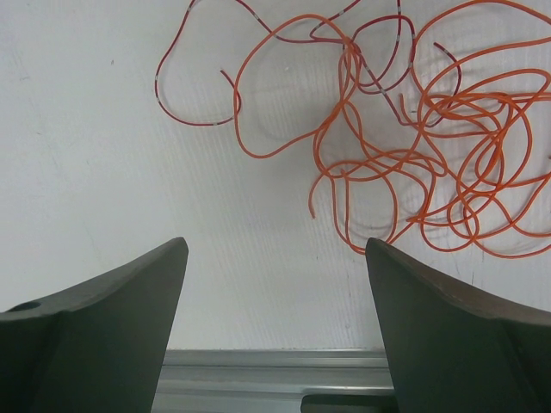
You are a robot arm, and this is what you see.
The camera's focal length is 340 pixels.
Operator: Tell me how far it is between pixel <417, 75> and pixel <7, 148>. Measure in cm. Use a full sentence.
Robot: A string stretched from pixel <417, 75> to pixel <7, 148> would measure 34 cm.
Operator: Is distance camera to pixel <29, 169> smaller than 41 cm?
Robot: Yep.
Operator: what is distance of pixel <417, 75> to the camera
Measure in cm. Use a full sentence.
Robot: Pixel <417, 75> is at a depth of 20 cm.
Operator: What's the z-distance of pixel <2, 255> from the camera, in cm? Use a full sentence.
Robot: The depth of pixel <2, 255> is 34 cm.
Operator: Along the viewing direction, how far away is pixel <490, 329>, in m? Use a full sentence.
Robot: The camera is separated from pixel <490, 329> by 0.06 m.
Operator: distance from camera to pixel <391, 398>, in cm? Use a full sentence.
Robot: The camera is separated from pixel <391, 398> by 28 cm.
